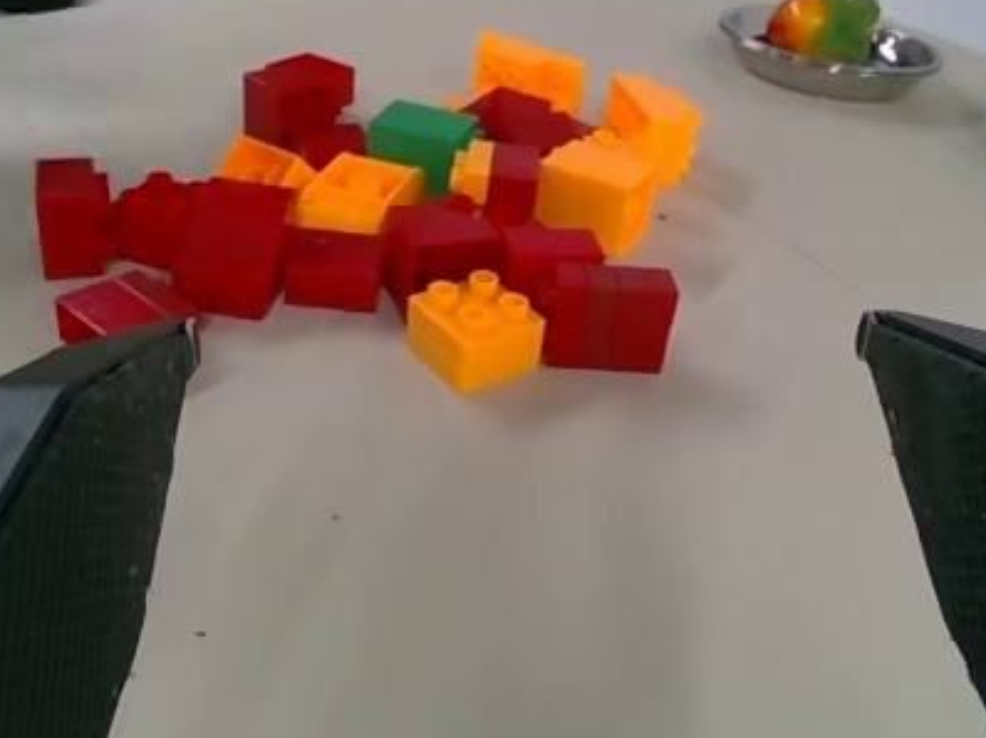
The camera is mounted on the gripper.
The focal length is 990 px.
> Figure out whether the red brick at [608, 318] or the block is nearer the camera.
red brick
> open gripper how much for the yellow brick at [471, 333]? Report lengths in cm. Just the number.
3.9
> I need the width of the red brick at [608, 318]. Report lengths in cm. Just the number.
4.1
